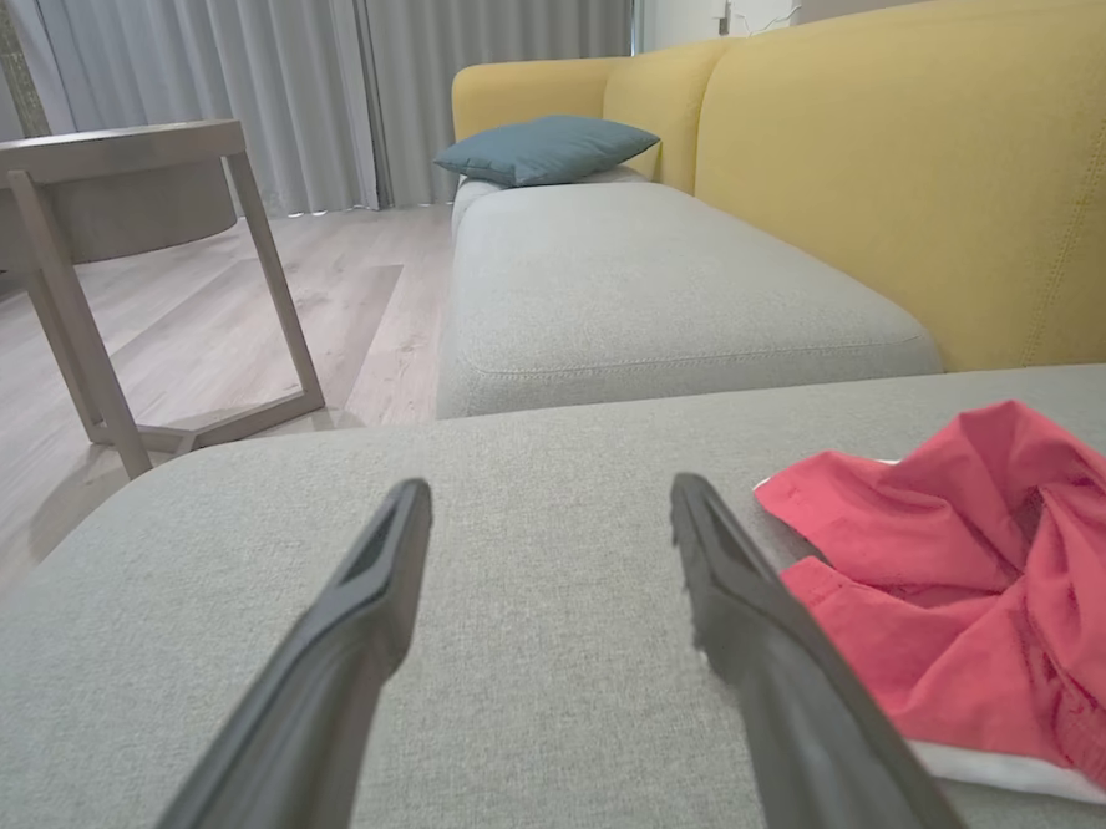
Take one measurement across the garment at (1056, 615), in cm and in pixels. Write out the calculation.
Actual size ≈ 12.1 cm
Opposite edges: (1018, 788), (1093, 450)
Apparent size = √((1093 − 1018)² + (788 − 450)²) = 346 px
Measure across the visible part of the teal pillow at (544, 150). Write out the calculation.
Actual size ≈ 61.7 cm
Opposite edges: (440, 166), (652, 135)
Apparent size = √((652 − 440)² + (166 − 135)²) = 214 px
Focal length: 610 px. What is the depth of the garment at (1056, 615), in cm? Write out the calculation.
Distance = focal length × actual size ÷ apparent size = 610 × 12.1 ÷ 346 = 21.3 cm
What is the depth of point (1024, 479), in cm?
24.1
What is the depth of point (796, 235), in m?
1.04
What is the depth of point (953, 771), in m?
0.20
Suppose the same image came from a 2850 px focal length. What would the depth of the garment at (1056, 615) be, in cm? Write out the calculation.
Distance = focal length × actual size ÷ apparent size = 2850 × 12.1 ÷ 346 = 99.7 cm
